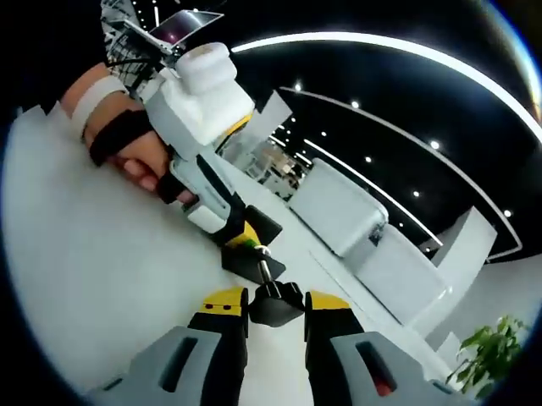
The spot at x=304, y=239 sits 21 inches from the camera.
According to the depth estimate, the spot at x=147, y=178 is 5 inches from the camera.
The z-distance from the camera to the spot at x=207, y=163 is 6 inches.
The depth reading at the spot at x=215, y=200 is 6 inches.
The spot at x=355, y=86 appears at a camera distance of 97 inches.
